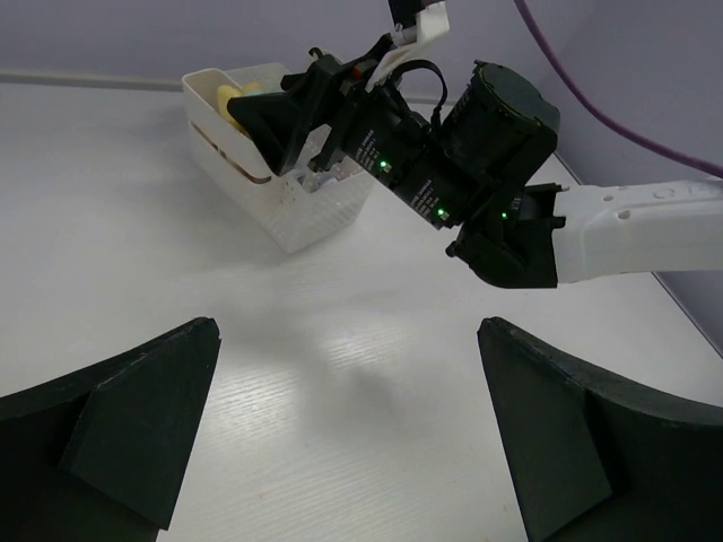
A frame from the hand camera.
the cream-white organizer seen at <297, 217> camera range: 465 millimetres.
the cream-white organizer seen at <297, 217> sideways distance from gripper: 64 millimetres left.
